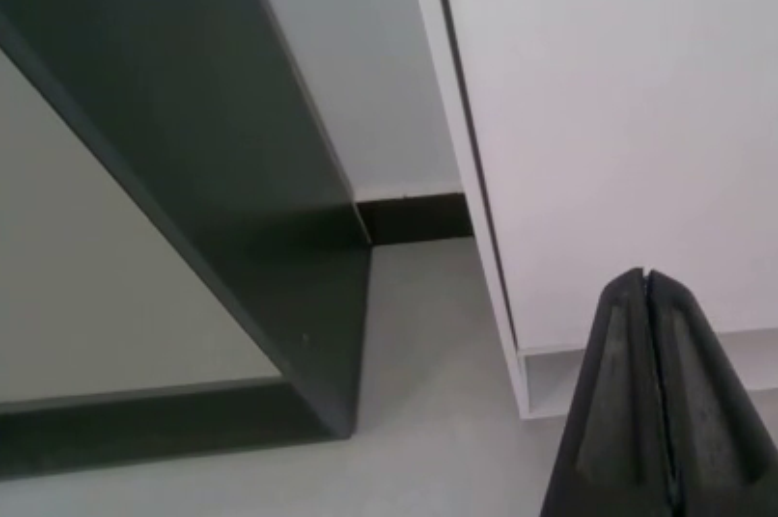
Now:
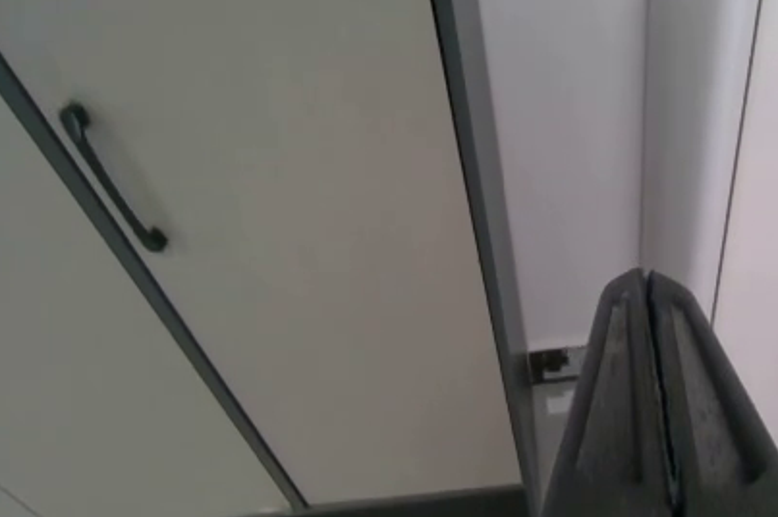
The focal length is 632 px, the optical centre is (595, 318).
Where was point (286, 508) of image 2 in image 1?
out of view
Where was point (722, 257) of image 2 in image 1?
[448, 7]
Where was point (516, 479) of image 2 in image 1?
[272, 371]
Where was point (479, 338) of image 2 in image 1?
[66, 157]
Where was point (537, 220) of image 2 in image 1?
[310, 5]
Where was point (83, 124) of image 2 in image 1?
out of view
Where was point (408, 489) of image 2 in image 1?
[114, 384]
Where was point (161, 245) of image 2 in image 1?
out of view
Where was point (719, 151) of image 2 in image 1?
out of view
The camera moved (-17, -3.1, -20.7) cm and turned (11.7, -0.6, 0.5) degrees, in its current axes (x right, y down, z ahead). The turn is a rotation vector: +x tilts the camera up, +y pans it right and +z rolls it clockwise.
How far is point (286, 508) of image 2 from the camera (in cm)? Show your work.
Match in image 1: out of view, so can't triangulate
Depth ≈ 67.0 cm
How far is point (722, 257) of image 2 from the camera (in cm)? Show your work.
Match in image 1: (448, 7)
Lens distortion: small
Corrected for the turn = (448, 7) rotated by (-11.7, 0.6, -0.5) degrees = (463, 156)
Parallax in x = 463 − 722 = -259 px
Pixels from centre = 463 − 595 = -132 px
Depth = (focal length × move right − pixels from centre × move ahead) / parallax = (632 × (-17) − (-132) × (-20.7)) / (-259) = (-10744 − 2732.4) / (-259) = -13476.4 / (-259) = 52.0 cm
